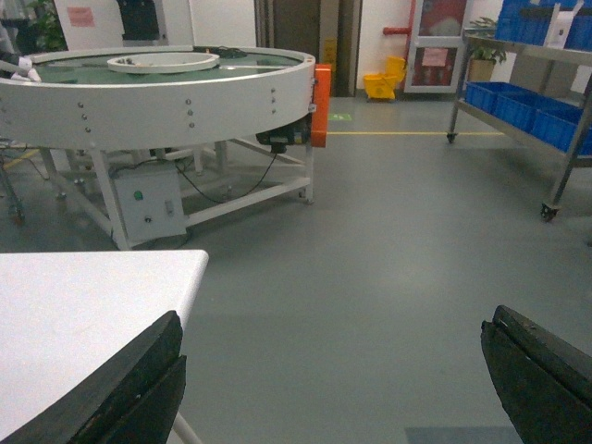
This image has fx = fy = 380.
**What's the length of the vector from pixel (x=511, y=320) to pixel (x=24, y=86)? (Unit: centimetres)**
172.2 centimetres

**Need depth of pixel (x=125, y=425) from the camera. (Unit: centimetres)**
7.3 centimetres

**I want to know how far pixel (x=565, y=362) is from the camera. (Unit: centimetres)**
7.6 centimetres

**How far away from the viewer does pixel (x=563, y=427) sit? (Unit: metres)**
0.077 metres

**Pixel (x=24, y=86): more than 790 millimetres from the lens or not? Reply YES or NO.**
YES

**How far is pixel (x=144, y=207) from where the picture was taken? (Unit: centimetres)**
160.8 centimetres

